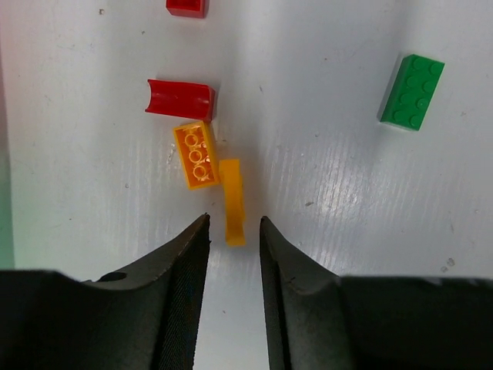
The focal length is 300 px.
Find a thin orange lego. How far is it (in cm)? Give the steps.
Position in the image: (233, 201)
Edge pixels: (229, 160), (237, 245)
Span in pixels = sqrt((237 - 229)^2 + (245 - 160)^2) = 85 px
Real span ≈ 4.4 cm
Depth = focal length * real span / span in pixels = 300 * 4.4 / 85 = 15.5 cm
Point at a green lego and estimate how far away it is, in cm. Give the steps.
Position in the image: (412, 91)
Edge pixels: (399, 124), (425, 57)
Span in pixels = sqrt((425 - 399)^2 + (124 - 57)^2) = 72 px
Real span ≈ 3.2 cm
Depth = focal length * real span / span in pixels = 300 * 3.2 / 72 = 13.3 cm
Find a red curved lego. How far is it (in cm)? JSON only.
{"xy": [181, 99], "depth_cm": 14.3}
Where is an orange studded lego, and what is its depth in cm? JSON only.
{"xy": [196, 156], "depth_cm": 15.1}
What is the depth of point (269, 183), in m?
0.159
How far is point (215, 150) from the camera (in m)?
0.156
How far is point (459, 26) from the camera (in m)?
0.140
